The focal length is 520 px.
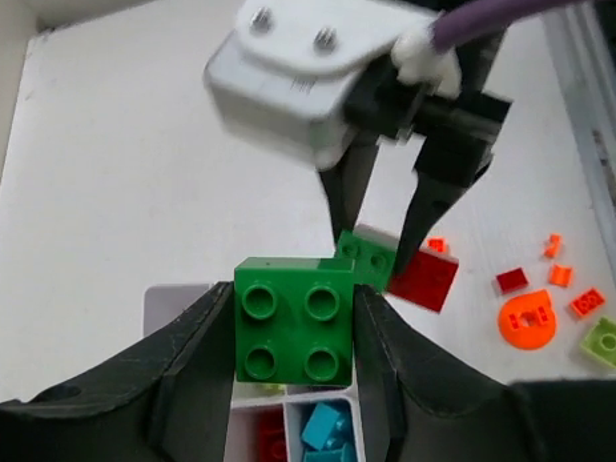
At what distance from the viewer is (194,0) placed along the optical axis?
715 millimetres

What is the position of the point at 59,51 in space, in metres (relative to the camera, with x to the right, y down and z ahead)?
(-0.364, -0.263, 0.764)

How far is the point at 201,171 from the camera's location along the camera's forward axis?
60.6 centimetres

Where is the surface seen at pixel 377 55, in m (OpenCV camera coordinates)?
(0.017, -0.044, 0.130)

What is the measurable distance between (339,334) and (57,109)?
0.71 metres

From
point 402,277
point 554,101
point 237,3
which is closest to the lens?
point 402,277

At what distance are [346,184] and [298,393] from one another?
0.675ft

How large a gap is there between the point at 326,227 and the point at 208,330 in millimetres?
430

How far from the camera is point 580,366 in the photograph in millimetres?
419

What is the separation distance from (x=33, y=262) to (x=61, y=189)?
98 mm

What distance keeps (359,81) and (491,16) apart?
1.34 inches

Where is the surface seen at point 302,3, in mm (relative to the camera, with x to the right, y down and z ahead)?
(-1, -60, 138)

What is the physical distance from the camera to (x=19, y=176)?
694 mm

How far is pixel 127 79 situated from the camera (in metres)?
0.70

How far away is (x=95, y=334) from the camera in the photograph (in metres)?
0.57

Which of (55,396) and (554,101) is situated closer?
(55,396)

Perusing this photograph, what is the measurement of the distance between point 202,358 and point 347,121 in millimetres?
70

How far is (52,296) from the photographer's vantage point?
0.61 meters

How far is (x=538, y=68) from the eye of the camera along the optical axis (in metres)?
0.53

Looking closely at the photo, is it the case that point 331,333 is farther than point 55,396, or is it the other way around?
point 331,333

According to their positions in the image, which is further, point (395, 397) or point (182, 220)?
point (182, 220)

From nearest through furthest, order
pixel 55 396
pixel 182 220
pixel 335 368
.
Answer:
pixel 55 396
pixel 335 368
pixel 182 220

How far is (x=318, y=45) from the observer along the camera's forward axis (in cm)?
13.0
